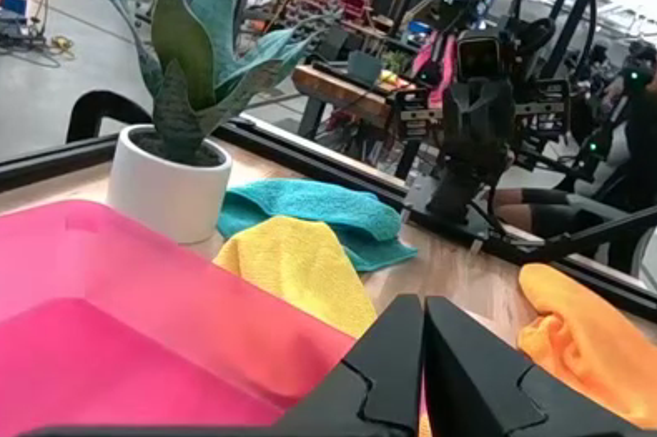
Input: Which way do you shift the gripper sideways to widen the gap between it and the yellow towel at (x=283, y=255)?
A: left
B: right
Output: B
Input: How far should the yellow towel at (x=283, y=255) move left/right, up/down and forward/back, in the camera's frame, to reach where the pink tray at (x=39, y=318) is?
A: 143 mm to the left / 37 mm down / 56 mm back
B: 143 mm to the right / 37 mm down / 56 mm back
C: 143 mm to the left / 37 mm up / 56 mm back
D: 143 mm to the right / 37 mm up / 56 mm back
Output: A
